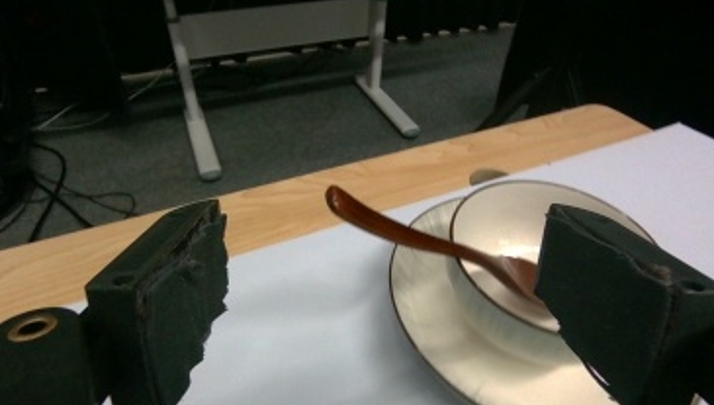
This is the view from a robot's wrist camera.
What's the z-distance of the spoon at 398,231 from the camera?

19.1 cm from the camera.

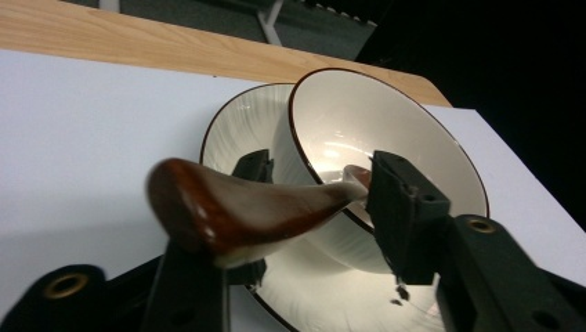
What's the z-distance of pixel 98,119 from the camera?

16.9 cm from the camera.

